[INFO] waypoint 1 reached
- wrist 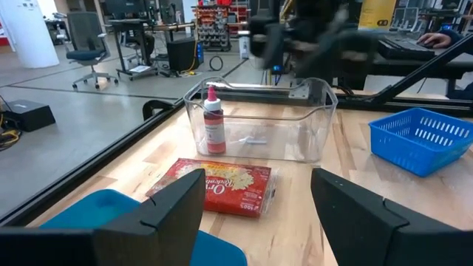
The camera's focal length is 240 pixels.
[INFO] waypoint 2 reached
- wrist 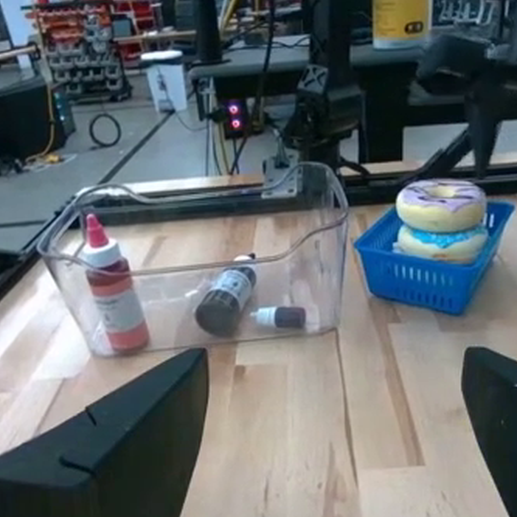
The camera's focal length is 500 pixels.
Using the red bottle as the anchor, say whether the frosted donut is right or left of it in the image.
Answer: Right
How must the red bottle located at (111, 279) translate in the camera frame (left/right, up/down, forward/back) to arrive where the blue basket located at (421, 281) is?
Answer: Right 25.9 centimeters, down 0.2 centimeters and forward 4.5 centimeters
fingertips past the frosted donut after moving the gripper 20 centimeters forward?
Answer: No
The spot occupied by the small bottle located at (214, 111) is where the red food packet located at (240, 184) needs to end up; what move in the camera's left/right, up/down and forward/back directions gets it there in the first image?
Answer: Left 4.2 centimeters, up 10.6 centimeters and forward 6.2 centimeters
